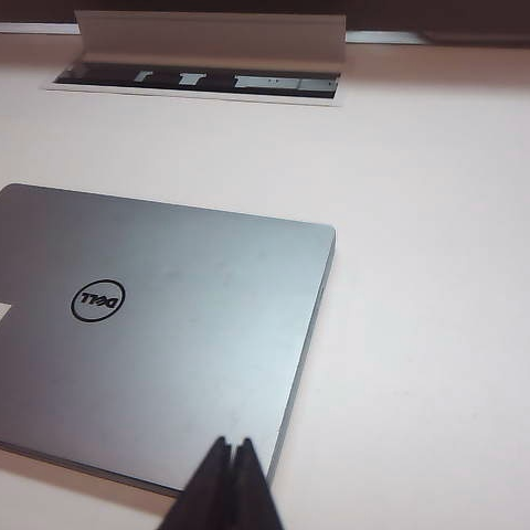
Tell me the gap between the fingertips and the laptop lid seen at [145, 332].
27.8 centimeters.

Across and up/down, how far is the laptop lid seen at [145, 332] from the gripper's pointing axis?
Left 9.4 centimeters, then down 14.8 centimeters.

